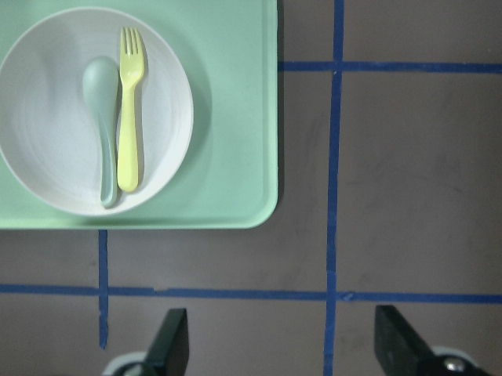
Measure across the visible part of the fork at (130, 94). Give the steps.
Physical span: about 16.0 cm
Edges: (128, 191), (132, 28)
Span in pixels = sqrt((132 - 128)^2 + (191 - 28)^2) = 163 px
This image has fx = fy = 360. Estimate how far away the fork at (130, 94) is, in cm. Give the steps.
Distance from the camera = focal length * physical span / span in pixels = 360 * 16.0 / 163 = 35.3 cm
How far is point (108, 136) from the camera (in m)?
0.374
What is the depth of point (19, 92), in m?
0.363
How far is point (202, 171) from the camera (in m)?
0.382
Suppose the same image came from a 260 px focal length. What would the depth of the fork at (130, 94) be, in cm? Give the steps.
Distance from the camera = focal length * physical span / span in pixels = 260 * 16.0 / 163 = 25.5 cm
